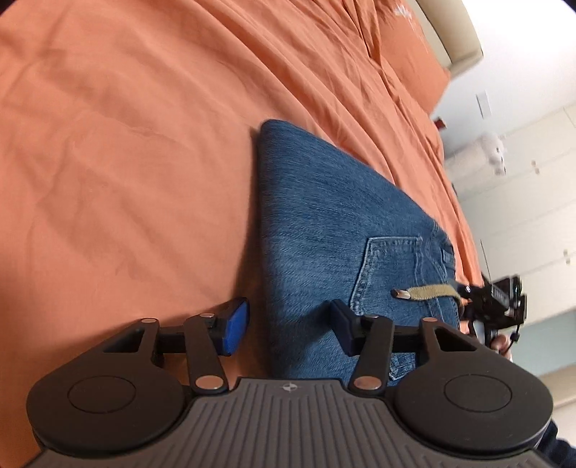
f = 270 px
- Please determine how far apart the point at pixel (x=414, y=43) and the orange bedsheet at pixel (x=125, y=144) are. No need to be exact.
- The vector from the point at pixel (x=414, y=43) to the orange bedsheet at pixel (x=125, y=144) has a length of 1113 mm.
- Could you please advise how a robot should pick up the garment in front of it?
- Pinch a fold gently and lift slowly.
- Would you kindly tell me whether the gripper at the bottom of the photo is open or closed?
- The gripper is open.
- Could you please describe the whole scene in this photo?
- A folded blue denim garment lies on a large orange sheet, with a black gripper reaching in from the bottom edge. Another dark mechanical device is visible at the right, and there are pale surfaces in the blurry background at the upper right.
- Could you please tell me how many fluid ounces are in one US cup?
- 8 US fluid ounces
